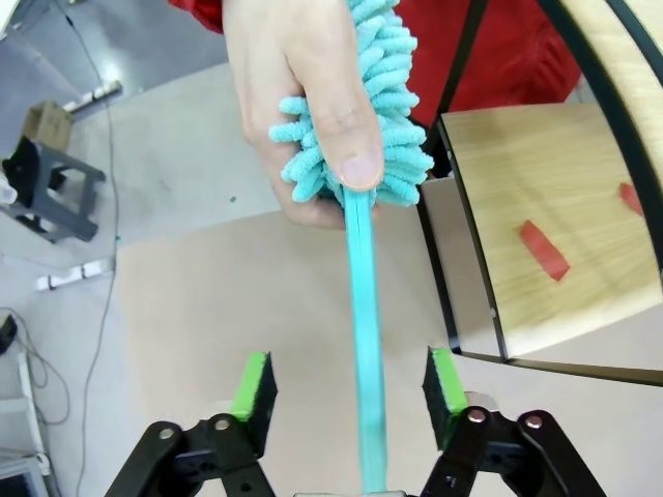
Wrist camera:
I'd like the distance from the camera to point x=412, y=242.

16.8 in

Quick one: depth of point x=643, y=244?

9.8 in

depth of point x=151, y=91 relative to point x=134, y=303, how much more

46.0 in

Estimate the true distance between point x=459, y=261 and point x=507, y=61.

11.5 in

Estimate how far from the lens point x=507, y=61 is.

17.2 in

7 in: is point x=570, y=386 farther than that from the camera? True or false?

true

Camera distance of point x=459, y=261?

16.5 in

